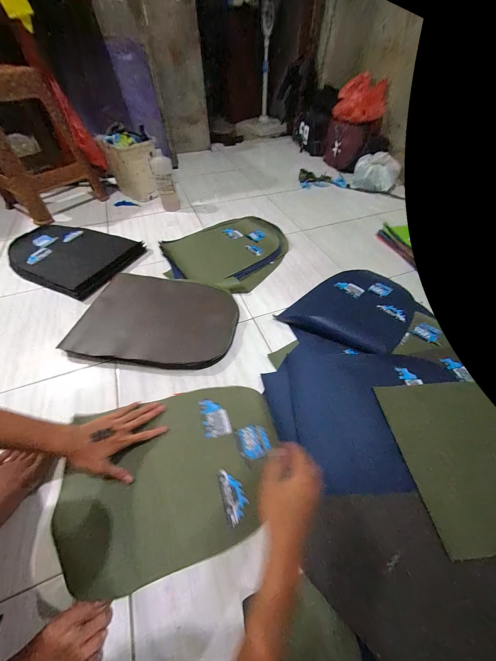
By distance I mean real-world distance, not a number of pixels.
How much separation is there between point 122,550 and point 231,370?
0.373 meters

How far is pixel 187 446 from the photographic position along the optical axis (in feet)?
1.701

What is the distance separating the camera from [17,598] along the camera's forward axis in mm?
361

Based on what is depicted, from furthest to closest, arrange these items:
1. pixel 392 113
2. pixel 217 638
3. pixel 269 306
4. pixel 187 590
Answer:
pixel 392 113, pixel 269 306, pixel 187 590, pixel 217 638

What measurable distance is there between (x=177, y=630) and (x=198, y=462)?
21.9 centimetres

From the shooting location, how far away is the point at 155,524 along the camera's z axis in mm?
426

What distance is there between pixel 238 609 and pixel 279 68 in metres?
2.443

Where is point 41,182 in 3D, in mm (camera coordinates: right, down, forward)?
(-927, -664, 1081)

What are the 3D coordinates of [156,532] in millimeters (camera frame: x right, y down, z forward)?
(-159, 351, 418)

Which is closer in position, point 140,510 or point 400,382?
point 140,510

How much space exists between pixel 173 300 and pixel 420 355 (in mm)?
698

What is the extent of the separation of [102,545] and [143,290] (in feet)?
1.973

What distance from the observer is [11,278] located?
0.834m

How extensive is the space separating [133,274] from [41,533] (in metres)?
0.655

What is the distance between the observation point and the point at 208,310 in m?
0.680

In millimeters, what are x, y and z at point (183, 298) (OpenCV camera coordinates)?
(-193, -96, 723)

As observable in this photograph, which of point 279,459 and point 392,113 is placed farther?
point 392,113

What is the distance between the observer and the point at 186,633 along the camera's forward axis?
1.124ft

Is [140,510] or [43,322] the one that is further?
[43,322]

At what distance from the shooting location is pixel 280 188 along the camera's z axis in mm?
1305

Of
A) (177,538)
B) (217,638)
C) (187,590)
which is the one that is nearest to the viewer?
(217,638)

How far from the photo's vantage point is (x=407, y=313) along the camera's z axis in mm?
717

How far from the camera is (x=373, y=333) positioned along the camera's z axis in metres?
0.666
